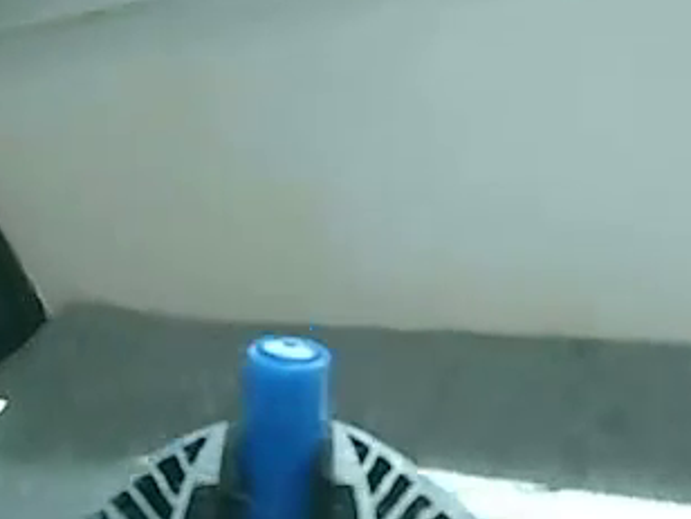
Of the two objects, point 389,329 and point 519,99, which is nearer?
point 519,99

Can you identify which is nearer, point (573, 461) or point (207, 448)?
point (207, 448)

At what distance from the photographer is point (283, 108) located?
57.9 centimetres

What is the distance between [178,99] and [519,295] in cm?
23.5

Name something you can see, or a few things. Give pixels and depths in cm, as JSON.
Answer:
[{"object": "blue pen", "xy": [281, 419], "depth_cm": 12.3}]

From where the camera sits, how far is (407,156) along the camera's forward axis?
0.559m

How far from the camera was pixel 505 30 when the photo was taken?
1.582 feet

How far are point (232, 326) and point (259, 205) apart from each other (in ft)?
0.376

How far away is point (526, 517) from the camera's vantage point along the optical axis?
47.7 cm

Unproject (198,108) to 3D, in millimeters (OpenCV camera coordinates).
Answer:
(-89, -91, 611)

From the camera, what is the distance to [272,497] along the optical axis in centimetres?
12.4

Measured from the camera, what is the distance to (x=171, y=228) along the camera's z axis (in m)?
0.696

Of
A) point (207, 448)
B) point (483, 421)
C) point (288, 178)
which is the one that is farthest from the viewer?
point (288, 178)

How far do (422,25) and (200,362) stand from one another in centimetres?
29.9

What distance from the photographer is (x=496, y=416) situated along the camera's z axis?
54.2 centimetres

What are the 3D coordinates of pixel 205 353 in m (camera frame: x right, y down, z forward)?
(-0.097, 0.065, 0.699)

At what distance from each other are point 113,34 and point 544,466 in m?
0.349

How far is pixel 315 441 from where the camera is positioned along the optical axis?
0.125 m
